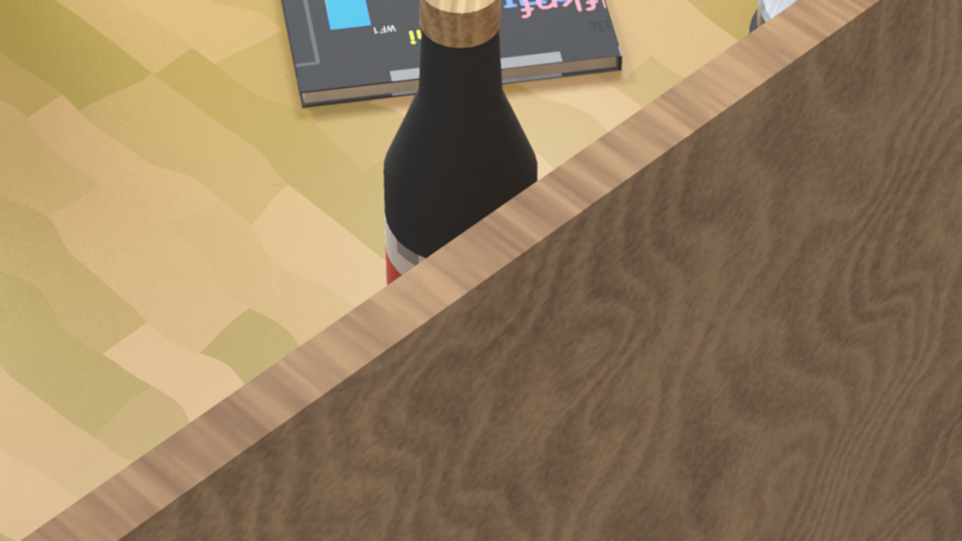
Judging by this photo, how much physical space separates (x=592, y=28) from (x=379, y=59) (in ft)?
0.334

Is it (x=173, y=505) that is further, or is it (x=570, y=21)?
(x=570, y=21)

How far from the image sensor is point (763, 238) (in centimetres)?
110.7

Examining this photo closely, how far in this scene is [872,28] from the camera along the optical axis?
1081 mm

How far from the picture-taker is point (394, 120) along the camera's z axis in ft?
4.608

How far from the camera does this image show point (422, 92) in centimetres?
114.9

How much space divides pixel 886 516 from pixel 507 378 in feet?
1.196

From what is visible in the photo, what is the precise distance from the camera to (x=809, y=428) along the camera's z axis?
1.229m

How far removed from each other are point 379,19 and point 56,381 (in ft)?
0.837

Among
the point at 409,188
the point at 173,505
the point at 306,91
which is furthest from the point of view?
the point at 306,91

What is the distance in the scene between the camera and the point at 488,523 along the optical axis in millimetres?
1071

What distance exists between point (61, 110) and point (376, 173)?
5.96 inches

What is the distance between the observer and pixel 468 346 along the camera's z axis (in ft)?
3.262

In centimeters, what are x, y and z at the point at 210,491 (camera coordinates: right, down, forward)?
(-8.2, 6.7, 92.8)

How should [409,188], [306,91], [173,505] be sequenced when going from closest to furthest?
1. [173,505]
2. [409,188]
3. [306,91]

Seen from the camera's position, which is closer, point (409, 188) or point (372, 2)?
point (409, 188)

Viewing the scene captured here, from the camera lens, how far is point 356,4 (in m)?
1.444

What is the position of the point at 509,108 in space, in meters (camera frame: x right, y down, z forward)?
(0.011, -0.062, 1.163)

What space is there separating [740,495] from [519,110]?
0.268m

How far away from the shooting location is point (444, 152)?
1.153m

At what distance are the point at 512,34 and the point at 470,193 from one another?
282 mm

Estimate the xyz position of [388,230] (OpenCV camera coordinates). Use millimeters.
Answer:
(-36, -16, 1198)
